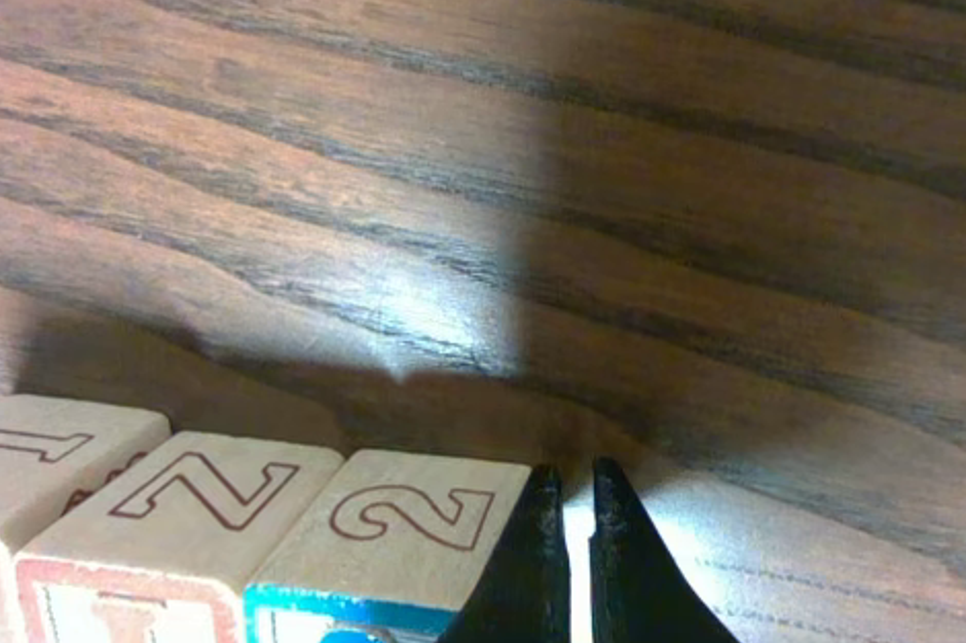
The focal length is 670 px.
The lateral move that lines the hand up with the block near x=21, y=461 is 7.3 cm left.
